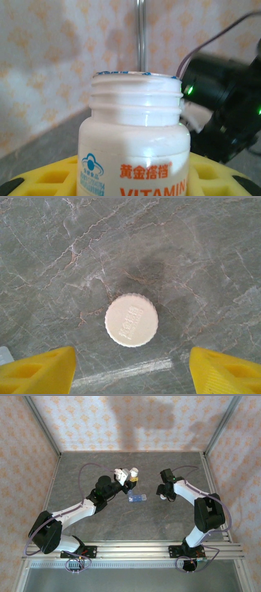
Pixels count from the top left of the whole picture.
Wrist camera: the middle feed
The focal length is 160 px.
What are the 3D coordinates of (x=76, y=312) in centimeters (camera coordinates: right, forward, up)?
(-4.9, 14.0, -1.6)

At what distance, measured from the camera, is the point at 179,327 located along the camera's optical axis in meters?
0.134

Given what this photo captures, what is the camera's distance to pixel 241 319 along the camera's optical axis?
129mm

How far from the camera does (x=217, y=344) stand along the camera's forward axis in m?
0.134

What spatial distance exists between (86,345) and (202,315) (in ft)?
0.342

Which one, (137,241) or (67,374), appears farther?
(137,241)

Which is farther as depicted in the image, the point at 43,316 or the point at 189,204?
the point at 43,316

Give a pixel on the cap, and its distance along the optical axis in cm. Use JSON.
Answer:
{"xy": [131, 320], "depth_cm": 12.1}

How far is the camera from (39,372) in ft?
0.207

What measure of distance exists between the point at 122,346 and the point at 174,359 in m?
0.047

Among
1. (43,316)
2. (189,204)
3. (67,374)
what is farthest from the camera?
(43,316)

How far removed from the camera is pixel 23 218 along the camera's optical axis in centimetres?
13.2

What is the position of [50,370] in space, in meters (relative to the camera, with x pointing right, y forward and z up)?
(-0.034, 0.066, -0.032)

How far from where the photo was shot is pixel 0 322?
0.148 metres

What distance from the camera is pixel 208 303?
0.130 metres

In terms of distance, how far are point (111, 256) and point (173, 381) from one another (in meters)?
0.121

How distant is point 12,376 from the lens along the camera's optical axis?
0.064 m

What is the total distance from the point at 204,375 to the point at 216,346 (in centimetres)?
6.9
